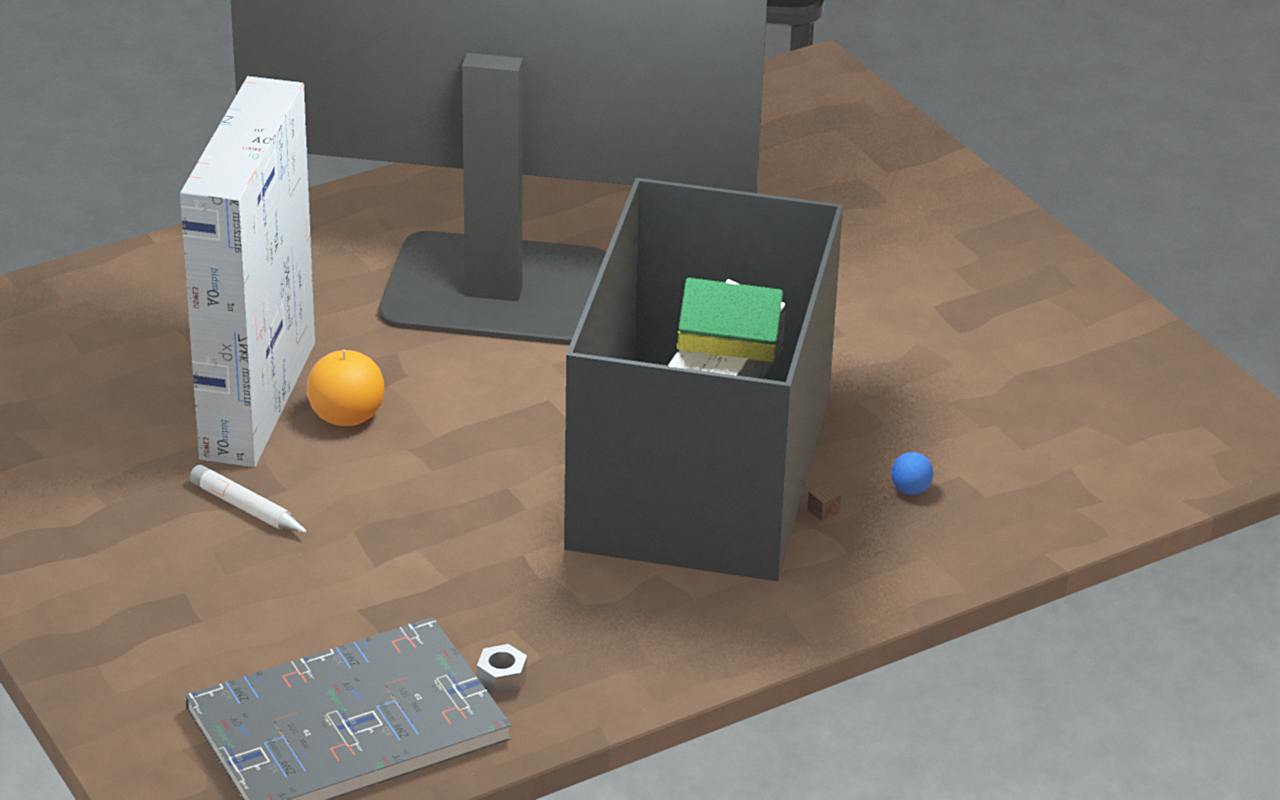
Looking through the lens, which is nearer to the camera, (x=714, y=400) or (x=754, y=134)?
(x=714, y=400)

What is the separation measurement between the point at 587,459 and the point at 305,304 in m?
0.413

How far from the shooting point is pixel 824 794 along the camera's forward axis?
3874 millimetres

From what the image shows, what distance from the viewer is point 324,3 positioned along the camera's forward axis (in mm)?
3135

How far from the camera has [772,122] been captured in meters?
3.590

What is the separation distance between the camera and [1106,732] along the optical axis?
3.975 meters

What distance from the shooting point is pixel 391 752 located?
2720 millimetres

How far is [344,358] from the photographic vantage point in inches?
121.51

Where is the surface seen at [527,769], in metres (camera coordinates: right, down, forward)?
(-0.095, 0.312, 2.731)

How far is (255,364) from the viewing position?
9.882ft

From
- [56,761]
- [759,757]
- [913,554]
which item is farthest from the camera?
[759,757]

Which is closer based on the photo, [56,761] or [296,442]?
[56,761]

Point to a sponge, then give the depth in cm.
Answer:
(729,319), 294.9 cm

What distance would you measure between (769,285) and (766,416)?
1.003ft

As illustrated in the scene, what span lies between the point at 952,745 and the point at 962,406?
89.0cm

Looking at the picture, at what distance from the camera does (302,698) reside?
2.773m

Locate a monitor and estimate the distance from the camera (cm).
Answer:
(514, 122), 315.3 cm

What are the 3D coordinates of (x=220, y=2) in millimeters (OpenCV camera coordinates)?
(-701, -664, 5395)

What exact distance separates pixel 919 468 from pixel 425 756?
1.920ft
